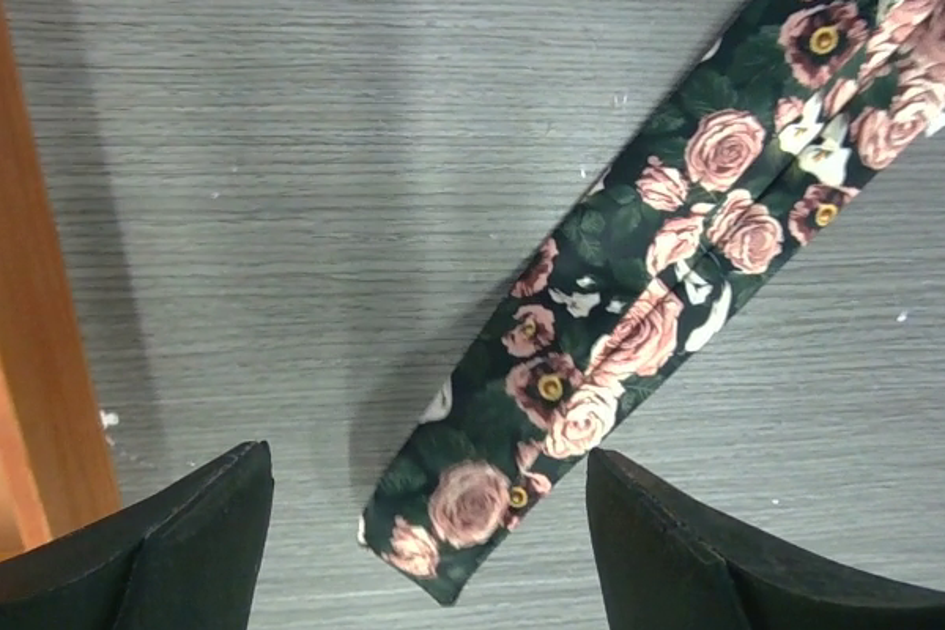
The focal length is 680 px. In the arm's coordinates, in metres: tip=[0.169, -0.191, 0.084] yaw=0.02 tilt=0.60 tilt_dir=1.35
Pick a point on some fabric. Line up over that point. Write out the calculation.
Fabric: pixel (824, 79)
Going straight down, the gripper lands at: (393, 373)
Gap right in the picture ≈ 0.124 m
Gap up in the picture ≈ 0.088 m
Picture right, in the arm's axes = (cos(yaw), sin(yaw)) = (cos(0.02), sin(0.02)) = (1.000, 0.020)
Picture up, in the arm's axes = (-sin(yaw), cos(yaw)) = (-0.020, 1.000)
Move = gap right × picture right + gap up × picture up = 0.124 × (1.000, 0.020) + 0.088 × (-0.020, 1.000) = (0.122, 0.090) m
Goal = tip + move = (0.169, -0.191) + (0.122, 0.090) = (0.291, -0.101) m
Length of the move = √(0.122² + 0.090²) = 0.152 m
Lined up before moving (within 0.02 m)? 0.152 ≥ 0.02, so no
